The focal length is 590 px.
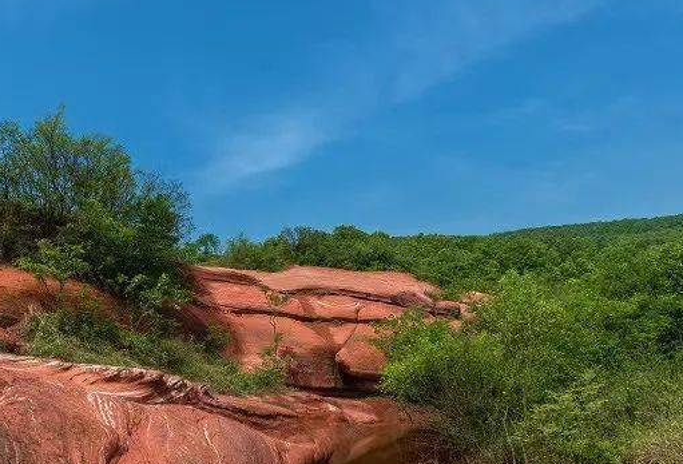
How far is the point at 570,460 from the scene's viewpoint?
9126mm

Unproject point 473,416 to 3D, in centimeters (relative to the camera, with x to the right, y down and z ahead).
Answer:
(259, 369, 1127)

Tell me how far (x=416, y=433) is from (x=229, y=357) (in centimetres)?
727

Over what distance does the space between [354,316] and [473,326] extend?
470 inches

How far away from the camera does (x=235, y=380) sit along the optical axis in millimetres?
15507

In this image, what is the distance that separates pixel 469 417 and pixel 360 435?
657 centimetres

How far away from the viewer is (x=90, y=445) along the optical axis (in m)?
4.39

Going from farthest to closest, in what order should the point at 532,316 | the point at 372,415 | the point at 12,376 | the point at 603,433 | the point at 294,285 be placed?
the point at 294,285 → the point at 372,415 → the point at 532,316 → the point at 603,433 → the point at 12,376

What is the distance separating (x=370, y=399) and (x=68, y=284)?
12484 mm

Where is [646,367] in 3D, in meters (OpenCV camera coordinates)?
(6.88, 3.15, 13.37)

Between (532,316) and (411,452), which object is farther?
(411,452)

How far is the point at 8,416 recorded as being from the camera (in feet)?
12.8

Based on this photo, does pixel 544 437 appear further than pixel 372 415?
No

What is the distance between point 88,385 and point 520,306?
8.25m

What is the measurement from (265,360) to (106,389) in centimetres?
1376

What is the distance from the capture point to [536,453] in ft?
31.4

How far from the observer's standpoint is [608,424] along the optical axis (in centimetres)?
965

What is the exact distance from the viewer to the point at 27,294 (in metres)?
13.2

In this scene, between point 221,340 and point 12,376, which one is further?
point 221,340

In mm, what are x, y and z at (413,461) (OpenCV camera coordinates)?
(1673, 5411, 13110)

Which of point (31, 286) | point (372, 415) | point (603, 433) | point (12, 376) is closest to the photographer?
point (12, 376)

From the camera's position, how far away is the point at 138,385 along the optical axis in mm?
7300

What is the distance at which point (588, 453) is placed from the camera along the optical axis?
8901mm
